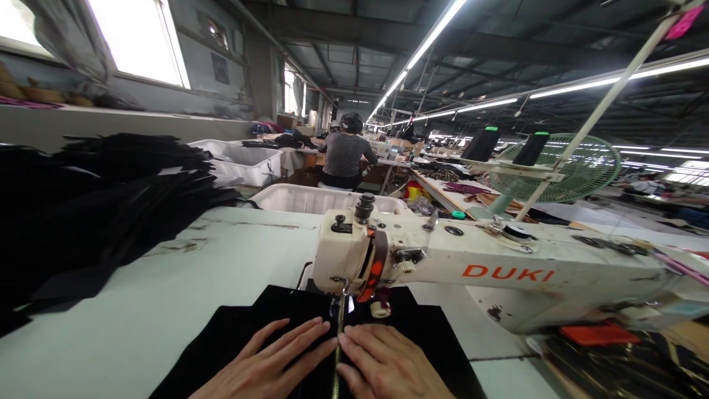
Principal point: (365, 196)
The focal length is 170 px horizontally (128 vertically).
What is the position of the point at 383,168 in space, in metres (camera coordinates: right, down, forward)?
(0.233, -0.488, 2.282)

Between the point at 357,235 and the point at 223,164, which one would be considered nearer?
the point at 357,235

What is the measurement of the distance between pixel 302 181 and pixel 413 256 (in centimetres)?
224.0

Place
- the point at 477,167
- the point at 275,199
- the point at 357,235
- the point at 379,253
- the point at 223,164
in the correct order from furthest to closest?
the point at 223,164, the point at 275,199, the point at 477,167, the point at 357,235, the point at 379,253

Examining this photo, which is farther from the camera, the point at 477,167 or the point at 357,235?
the point at 477,167

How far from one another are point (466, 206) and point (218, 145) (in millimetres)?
2111

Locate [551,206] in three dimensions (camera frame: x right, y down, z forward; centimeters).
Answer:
(199.3, 14.7, 186.1)

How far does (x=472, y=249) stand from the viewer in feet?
0.575

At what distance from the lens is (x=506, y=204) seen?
0.794 metres

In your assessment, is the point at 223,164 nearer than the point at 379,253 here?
No

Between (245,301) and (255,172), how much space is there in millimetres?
1318

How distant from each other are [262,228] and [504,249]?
0.465 metres

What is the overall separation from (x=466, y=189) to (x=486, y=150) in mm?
968

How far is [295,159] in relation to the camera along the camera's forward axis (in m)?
1.738

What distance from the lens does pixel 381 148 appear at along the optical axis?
1.844 metres

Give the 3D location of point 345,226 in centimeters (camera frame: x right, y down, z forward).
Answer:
(-1.9, 4.0, 17.1)

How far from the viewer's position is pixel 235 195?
1.824 ft

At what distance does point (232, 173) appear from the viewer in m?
1.322

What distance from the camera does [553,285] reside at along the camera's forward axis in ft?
0.672

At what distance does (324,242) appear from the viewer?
15.9cm

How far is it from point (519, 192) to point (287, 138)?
1939 millimetres

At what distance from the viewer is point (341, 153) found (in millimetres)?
1355

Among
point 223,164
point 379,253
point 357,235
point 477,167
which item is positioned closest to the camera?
point 379,253
